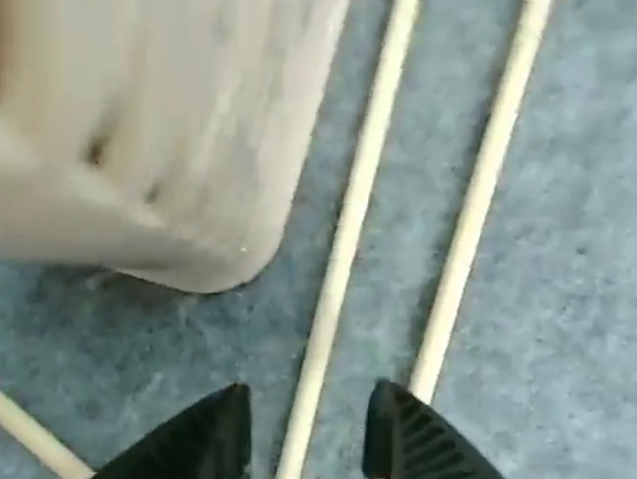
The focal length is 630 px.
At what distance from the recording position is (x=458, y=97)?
0.574ft

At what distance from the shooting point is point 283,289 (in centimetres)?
18.0

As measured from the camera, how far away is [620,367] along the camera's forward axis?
0.171 metres

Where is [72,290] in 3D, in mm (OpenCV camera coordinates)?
(-72, 15, 181)

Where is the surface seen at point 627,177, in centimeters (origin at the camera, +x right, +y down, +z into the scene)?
(8.1, -1.6, 17.1)

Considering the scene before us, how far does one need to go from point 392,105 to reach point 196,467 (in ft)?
0.368

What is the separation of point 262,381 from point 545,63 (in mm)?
116

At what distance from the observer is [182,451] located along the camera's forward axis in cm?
10.6

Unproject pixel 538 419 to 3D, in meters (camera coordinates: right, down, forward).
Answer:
(0.059, 0.049, 0.171)

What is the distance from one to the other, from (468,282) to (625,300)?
41 millimetres

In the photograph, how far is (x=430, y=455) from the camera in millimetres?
105

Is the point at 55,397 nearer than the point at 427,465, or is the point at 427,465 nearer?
the point at 427,465

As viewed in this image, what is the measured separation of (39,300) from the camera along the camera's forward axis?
18.0 cm

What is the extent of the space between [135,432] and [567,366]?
123mm

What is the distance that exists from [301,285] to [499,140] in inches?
2.60

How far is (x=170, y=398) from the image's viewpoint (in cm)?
18.0

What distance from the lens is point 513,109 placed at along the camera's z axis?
172 mm

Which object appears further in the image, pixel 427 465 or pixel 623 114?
pixel 623 114

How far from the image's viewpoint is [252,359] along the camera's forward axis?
180mm

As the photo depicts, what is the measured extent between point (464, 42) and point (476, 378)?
0.091 meters

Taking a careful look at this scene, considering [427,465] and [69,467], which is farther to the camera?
[69,467]
